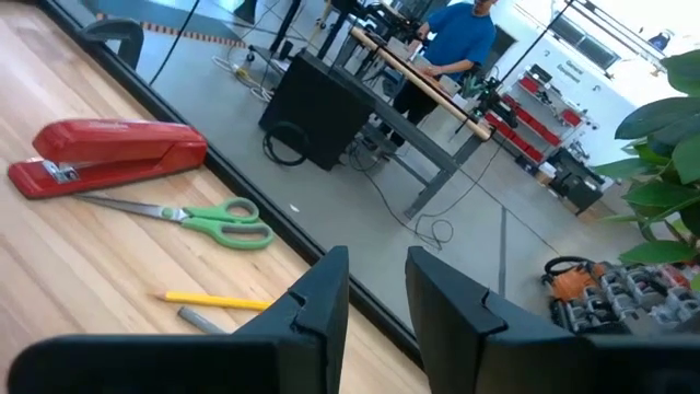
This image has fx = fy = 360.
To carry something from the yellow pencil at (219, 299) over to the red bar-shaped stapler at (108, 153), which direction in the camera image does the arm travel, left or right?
left
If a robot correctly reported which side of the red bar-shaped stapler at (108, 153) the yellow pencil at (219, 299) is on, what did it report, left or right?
right
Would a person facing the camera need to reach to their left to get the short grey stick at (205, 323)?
no
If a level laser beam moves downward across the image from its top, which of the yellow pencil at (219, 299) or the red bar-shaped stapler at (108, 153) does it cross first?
the red bar-shaped stapler
